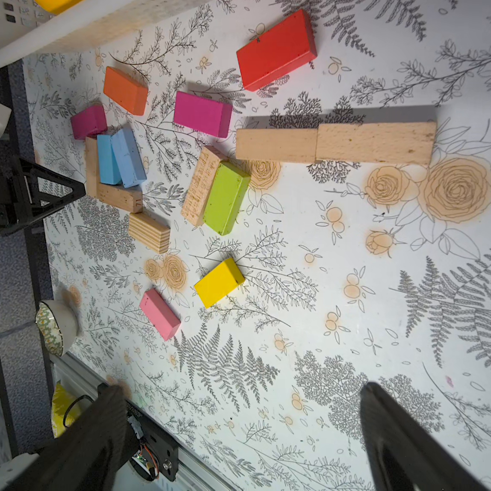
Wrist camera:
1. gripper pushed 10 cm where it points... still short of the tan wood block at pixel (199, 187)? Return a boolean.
true
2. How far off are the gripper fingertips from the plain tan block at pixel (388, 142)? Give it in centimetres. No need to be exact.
18 cm
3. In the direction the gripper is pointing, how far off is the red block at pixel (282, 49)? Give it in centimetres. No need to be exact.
19 cm
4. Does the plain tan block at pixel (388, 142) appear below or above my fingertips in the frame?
above
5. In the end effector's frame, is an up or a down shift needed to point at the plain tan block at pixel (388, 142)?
up
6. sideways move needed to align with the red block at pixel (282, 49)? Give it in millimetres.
right by 31 mm
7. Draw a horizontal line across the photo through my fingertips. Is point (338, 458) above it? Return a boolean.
false
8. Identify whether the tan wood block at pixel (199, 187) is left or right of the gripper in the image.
left
